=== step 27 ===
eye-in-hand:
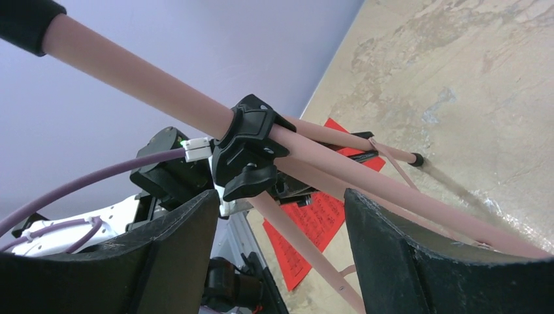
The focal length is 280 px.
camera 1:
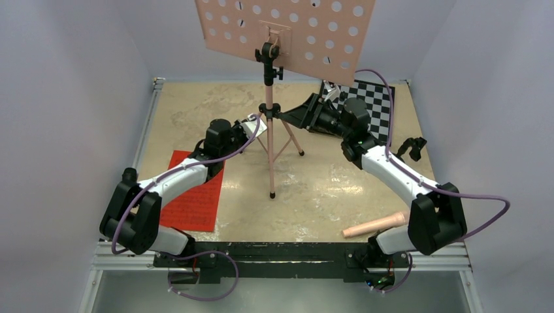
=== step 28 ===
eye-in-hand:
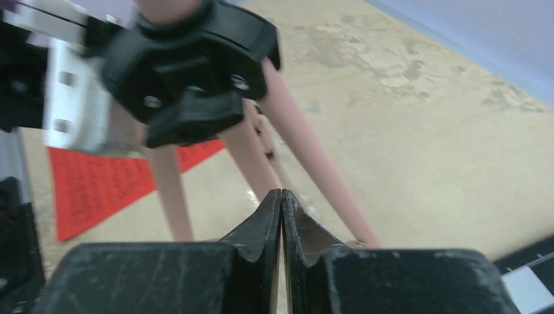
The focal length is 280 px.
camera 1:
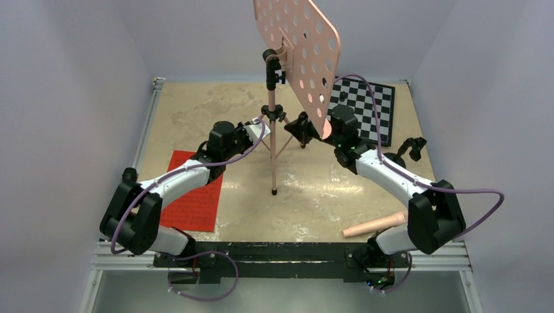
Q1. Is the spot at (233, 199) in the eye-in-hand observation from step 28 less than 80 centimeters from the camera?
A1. Yes

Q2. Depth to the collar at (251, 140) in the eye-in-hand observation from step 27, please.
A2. 15.5 centimeters from the camera.

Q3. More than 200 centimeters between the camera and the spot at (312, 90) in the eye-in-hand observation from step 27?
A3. No

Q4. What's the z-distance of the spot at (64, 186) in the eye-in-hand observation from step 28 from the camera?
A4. It's roughly 45.9 centimeters from the lens.

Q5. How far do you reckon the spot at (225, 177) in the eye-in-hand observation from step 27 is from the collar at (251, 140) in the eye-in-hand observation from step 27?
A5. Approximately 3.1 centimeters.

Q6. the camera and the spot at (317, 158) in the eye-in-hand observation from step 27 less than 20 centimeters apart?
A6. Yes

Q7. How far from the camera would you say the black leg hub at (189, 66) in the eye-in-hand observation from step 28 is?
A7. Its depth is about 9.0 centimeters.

